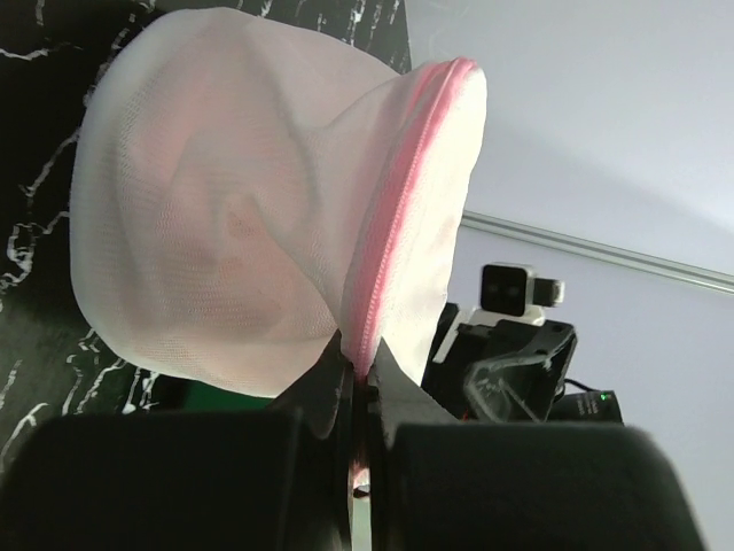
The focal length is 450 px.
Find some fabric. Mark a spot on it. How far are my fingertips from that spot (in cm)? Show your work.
Where the fingertips would meet: pixel (363, 337), depth ~ 14.9 cm
Fabric: pixel (268, 186), depth ~ 13.9 cm
Forward = object depth - fingertip depth = 13.9 - 14.9 = -1.0 cm
Right of the fingertips ~ -2.9 cm
Down from the fingertips ~ -4.8 cm
Distance = sqrt(forward**2 + right**2 + down**2) = sqrt((-1.0)**2 + (-2.9)**2 + (-4.8)**2) = 5.7 cm
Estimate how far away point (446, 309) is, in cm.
36.4
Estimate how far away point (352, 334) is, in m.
0.107
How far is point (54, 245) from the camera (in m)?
0.167
